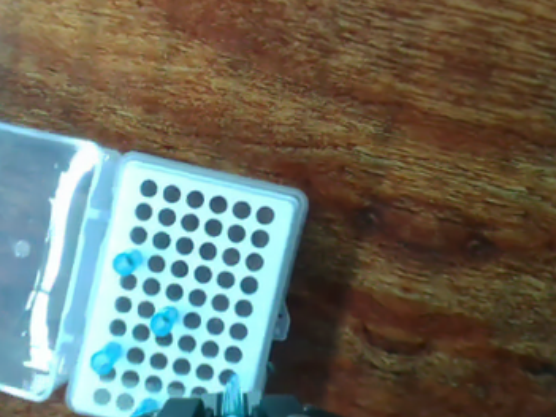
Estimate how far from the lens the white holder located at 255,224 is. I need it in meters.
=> The camera is 0.31 m from the white holder located at 255,224.
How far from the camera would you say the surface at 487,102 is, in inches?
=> That's 14 in.
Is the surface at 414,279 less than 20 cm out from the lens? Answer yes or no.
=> No.
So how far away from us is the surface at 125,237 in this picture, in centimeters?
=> I'd say 31 cm.
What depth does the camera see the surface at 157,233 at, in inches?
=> 12 in or so.
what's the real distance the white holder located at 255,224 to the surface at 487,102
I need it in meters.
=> Around 0.14 m.
